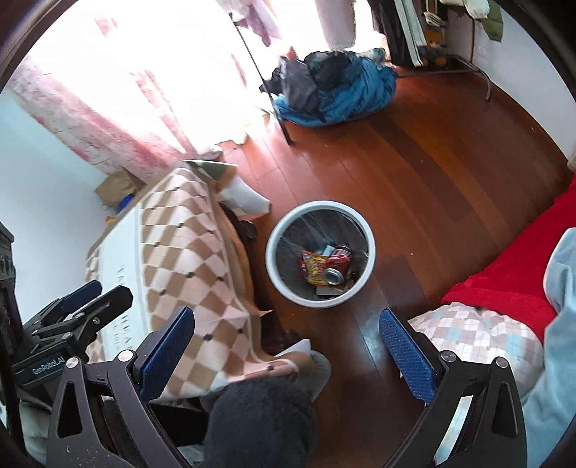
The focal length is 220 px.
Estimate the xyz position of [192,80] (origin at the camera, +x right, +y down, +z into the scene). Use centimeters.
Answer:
(-42.1, -74.2, 73.5)

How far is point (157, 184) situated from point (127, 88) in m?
0.61

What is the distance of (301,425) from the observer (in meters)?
0.24

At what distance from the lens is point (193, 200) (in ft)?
1.63

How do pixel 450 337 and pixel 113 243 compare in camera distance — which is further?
pixel 113 243

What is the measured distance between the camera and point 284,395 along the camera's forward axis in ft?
0.86

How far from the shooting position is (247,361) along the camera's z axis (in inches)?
14.83

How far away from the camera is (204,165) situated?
1.998 feet

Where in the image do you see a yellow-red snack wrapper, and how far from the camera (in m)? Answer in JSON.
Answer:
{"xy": [313, 268], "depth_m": 0.612}

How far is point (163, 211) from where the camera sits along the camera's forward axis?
1.556 ft

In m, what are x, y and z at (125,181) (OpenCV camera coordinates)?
(-0.946, -0.371, 1.022)

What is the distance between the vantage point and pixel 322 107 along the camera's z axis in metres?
0.81

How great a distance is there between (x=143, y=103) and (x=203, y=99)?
29.5 cm

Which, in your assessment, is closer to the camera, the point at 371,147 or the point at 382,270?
the point at 382,270

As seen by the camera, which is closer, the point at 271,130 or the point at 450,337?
the point at 450,337

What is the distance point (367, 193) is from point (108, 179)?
140.3 centimetres

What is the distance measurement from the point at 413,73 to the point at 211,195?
4.233ft

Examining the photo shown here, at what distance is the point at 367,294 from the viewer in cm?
67.2

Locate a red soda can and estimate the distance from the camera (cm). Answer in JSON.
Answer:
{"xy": [337, 265], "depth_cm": 60.2}
